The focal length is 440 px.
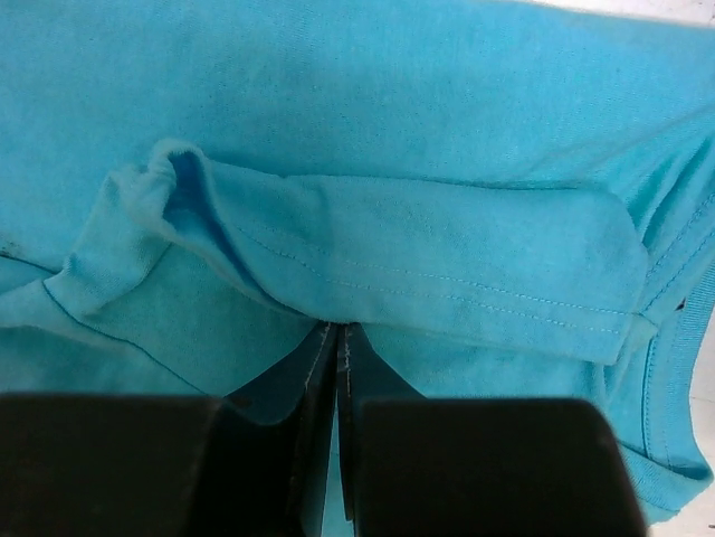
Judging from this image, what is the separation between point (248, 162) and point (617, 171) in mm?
114

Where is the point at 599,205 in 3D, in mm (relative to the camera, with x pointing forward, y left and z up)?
(136, -76, 22)

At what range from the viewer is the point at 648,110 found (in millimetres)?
129

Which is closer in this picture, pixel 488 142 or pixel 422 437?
pixel 422 437

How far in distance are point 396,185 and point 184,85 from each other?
0.065 metres

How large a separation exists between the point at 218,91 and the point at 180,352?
0.079 meters

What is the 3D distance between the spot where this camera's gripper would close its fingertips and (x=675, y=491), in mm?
137

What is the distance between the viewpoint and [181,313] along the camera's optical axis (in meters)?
0.135

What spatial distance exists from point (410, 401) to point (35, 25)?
141 millimetres

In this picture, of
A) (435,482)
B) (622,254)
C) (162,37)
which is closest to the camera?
(435,482)

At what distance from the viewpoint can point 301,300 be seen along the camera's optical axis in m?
0.130

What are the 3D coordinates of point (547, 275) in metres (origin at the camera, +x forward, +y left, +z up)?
(0.136, -0.059, 0.000)

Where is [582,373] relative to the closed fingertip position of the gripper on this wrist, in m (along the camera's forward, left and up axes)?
(0.002, -0.084, -0.017)

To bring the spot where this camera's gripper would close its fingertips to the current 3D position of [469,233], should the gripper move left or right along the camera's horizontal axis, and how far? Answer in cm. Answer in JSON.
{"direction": "right", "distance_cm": 4.0}

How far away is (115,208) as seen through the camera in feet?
0.391

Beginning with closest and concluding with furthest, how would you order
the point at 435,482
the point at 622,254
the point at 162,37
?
the point at 435,482, the point at 162,37, the point at 622,254

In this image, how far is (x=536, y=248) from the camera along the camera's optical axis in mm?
135

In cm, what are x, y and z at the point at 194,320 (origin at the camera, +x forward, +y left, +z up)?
(13.6, 5.1, -1.4)

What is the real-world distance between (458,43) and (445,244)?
58 mm

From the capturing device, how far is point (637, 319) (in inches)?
5.63

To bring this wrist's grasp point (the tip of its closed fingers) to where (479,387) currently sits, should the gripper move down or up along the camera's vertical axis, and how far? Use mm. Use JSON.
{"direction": "down", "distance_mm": 22}

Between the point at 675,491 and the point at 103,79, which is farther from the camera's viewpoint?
the point at 675,491

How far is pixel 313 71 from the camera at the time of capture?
123mm

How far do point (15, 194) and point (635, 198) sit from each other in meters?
0.188

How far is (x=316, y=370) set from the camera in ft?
0.312

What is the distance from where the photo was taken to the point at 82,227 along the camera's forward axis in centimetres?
12.5

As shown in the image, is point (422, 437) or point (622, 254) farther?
point (622, 254)
